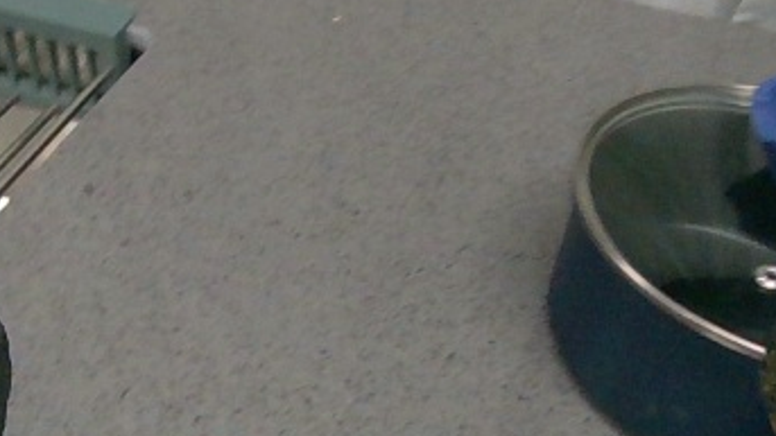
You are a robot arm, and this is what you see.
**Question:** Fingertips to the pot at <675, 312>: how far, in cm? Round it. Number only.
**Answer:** 25

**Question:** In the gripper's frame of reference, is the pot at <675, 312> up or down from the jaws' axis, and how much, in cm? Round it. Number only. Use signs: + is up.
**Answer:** -13

